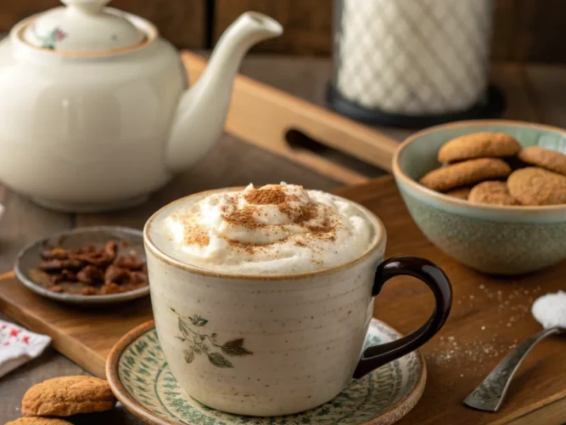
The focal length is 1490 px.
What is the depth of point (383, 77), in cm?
105.9
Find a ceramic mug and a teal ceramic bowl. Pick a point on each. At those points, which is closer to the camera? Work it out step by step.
Ceramic mug: pixel (277, 325), depth ~ 64.7 cm
Teal ceramic bowl: pixel (501, 223), depth ~ 78.8 cm
Depths: 64.7 < 78.8
Answer: ceramic mug
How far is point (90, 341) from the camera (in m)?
0.751
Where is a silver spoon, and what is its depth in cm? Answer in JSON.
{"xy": [515, 358], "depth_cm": 72.5}
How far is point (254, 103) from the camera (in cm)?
107.3
